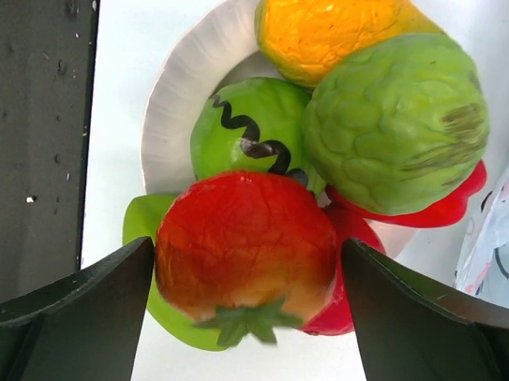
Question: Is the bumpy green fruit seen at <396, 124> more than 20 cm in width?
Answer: no

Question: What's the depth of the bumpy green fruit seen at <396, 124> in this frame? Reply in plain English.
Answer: Measured from the camera, the bumpy green fruit seen at <396, 124> is 12.1 cm away.

